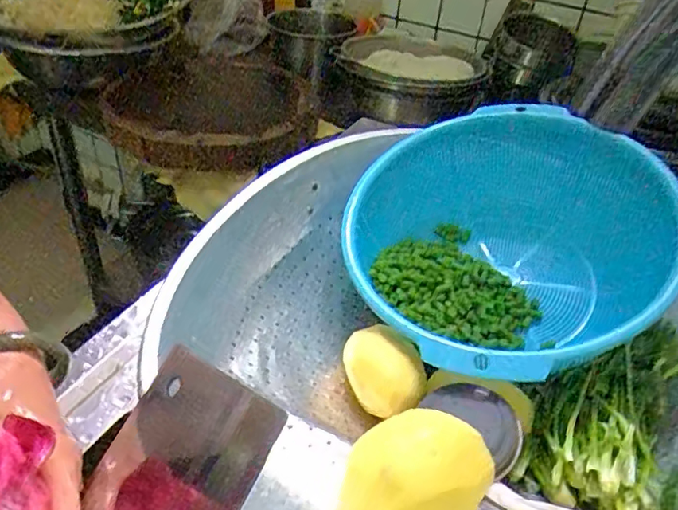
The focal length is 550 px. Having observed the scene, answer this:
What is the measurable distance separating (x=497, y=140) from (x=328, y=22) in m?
0.759

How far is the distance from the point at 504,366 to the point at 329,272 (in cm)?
22.1

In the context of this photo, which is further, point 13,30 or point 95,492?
point 13,30

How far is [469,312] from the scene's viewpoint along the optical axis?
54.8 cm

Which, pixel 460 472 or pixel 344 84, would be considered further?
pixel 344 84

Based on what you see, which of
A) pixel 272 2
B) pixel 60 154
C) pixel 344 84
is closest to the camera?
pixel 344 84

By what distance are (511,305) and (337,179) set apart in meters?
0.239

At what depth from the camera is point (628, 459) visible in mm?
384

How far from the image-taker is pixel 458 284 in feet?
1.945

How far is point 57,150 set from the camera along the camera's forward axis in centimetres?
136.0

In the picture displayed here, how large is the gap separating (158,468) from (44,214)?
135.9cm

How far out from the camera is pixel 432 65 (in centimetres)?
110.8

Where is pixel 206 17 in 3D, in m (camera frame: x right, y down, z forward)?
(-0.297, -0.531, 1.246)

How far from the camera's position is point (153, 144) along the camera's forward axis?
0.948 metres

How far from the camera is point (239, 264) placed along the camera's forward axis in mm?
513

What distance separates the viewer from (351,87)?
1084mm

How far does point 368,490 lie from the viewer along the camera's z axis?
316 mm

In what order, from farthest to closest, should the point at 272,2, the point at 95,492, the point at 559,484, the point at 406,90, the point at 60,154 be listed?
the point at 60,154
the point at 272,2
the point at 406,90
the point at 559,484
the point at 95,492

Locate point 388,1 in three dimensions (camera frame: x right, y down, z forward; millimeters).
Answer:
(118, -601, 1315)

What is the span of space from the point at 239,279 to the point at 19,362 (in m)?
0.210

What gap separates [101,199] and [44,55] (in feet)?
2.009

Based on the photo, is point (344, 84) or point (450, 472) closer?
point (450, 472)

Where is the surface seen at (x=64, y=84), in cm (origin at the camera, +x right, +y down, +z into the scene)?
(-55.8, -34.6, 112.9)
